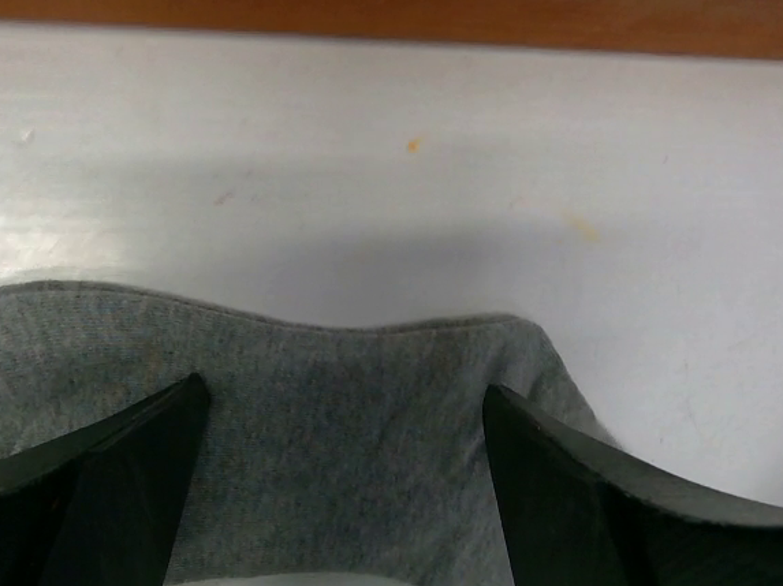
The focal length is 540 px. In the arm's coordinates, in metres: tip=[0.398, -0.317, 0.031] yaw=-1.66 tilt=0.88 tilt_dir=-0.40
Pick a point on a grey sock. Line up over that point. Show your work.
Grey sock: pixel (342, 463)
Going straight down, the gripper lands at: (327, 387)
Gap right in the picture ≈ 0.004 m
Gap up in the picture ≈ -0.025 m
Picture right, in the arm's axes = (cos(yaw), sin(yaw)) = (cos(-1.66), sin(-1.66)) = (-0.089, -0.996)
Picture up, in the arm's axes = (-sin(yaw), cos(yaw)) = (0.996, -0.089)
Move = gap right × picture right + gap up × picture up = 0.004 × (-0.089, -0.996) + (-0.025) × (0.996, -0.089) = (-0.025, -0.002) m
Target = tip + move = (0.398, -0.317) + (-0.025, -0.002) = (0.373, -0.319) m
Length of the move = √((-0.025)² + (-0.002)²) = 0.025 m
Lined up already (within 0.02 m)? 0.025 ≥ 0.02, so no
